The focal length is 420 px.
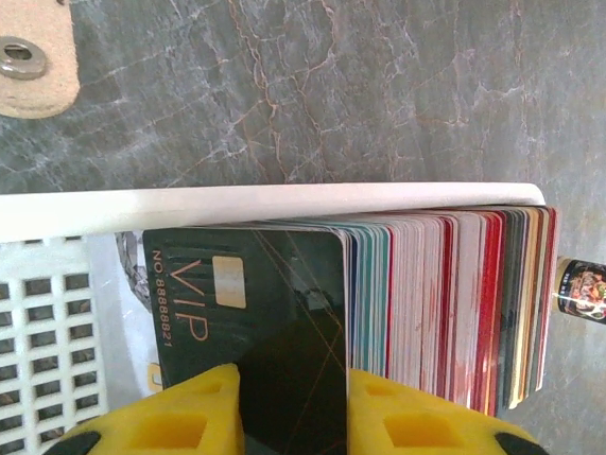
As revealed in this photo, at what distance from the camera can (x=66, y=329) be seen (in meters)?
0.115

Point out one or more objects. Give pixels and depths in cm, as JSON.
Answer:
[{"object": "white tray", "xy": [271, 200], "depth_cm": 10.3}]

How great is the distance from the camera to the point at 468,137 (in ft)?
0.709

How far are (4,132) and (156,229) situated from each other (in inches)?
1.95

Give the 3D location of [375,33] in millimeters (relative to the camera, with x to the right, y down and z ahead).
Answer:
(29, -79, 170)

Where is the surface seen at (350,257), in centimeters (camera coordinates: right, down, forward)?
(1.2, 0.7, 10.4)

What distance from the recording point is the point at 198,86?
13.1cm

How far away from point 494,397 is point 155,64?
0.552 feet

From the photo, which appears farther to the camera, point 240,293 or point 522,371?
point 522,371

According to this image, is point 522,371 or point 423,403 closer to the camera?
point 423,403

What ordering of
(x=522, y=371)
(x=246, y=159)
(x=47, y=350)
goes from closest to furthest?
(x=47, y=350)
(x=246, y=159)
(x=522, y=371)

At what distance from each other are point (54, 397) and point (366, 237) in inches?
3.90

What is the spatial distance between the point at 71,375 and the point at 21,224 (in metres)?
0.063

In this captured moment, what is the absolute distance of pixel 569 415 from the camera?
35.8 centimetres

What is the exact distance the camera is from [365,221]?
11.7cm

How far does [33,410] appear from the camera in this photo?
113mm

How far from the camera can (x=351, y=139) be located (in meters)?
0.170

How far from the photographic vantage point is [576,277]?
0.263 meters
